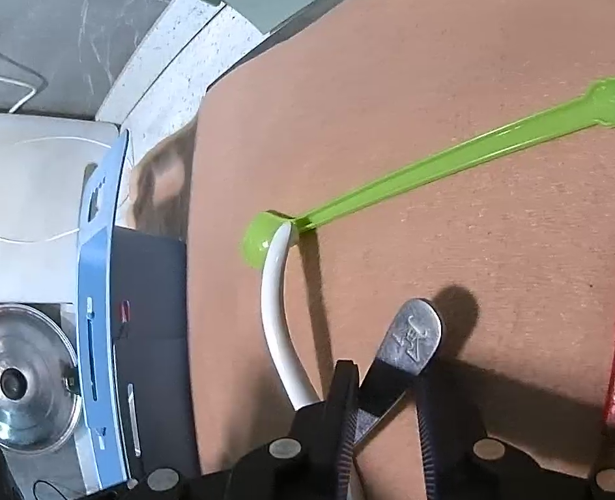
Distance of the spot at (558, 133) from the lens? 3.4in
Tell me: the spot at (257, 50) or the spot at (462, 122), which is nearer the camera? the spot at (462, 122)
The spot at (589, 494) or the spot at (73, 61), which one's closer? the spot at (589, 494)
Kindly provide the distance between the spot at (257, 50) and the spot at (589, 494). 12.1in
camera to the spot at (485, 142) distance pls 4.1in
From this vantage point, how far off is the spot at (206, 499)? 2.6in
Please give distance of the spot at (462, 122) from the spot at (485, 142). 0.5in
